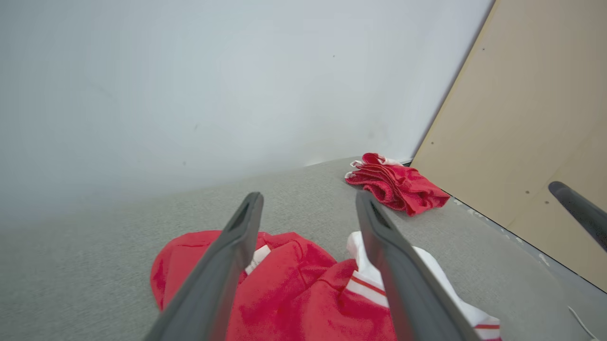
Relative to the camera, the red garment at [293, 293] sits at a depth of 20.0 centimeters.
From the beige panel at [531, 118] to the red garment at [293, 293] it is 124.9 centimeters.
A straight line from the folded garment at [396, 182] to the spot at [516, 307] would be 24.0 centimeters long.
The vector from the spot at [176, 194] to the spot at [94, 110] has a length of 24.6 centimeters.
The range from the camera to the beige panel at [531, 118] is 92.3 centimeters.
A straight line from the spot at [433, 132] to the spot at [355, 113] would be 65.7 centimeters long.
